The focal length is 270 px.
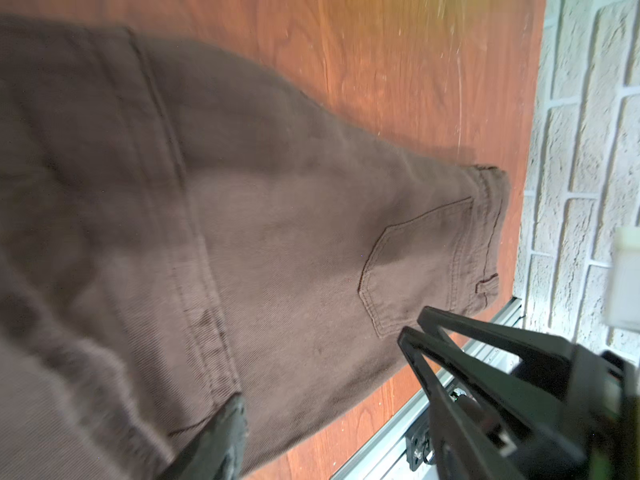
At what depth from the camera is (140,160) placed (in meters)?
0.137

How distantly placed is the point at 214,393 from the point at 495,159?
45.2 centimetres

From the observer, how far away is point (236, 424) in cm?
8.6

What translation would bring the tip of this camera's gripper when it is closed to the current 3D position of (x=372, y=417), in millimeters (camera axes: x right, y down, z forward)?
(55, 138, 209)

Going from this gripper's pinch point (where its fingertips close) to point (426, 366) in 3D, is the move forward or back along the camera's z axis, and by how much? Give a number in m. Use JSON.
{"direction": "forward", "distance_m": 0.067}

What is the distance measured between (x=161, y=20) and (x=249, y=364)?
0.648 feet

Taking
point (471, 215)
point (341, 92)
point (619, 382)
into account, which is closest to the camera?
point (619, 382)

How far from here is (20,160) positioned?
0.376ft

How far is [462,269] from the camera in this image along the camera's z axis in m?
0.294

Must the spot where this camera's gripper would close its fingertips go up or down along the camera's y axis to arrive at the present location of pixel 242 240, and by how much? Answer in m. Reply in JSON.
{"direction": "up", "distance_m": 0.053}

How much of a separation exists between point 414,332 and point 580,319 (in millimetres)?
567

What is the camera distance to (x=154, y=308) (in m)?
0.155

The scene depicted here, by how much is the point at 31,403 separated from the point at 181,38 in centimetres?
17.7

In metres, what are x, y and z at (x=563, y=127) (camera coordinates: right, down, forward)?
(0.445, -0.191, 0.463)

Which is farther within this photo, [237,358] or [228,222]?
[237,358]

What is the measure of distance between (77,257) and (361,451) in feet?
1.046

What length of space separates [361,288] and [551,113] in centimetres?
52.8

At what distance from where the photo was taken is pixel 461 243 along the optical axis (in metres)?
0.281

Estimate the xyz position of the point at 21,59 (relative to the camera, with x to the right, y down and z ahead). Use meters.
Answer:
(-0.111, -0.063, 0.111)

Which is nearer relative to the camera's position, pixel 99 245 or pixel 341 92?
pixel 99 245

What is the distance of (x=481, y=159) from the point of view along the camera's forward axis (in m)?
0.374

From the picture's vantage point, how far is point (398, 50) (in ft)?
0.813

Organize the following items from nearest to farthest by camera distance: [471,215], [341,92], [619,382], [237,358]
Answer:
[619,382]
[237,358]
[341,92]
[471,215]

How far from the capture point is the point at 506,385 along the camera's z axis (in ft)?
0.392

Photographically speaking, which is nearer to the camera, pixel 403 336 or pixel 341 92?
pixel 403 336

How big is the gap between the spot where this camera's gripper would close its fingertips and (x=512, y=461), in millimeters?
89

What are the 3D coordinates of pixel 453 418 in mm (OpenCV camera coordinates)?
(38, 47, 72)
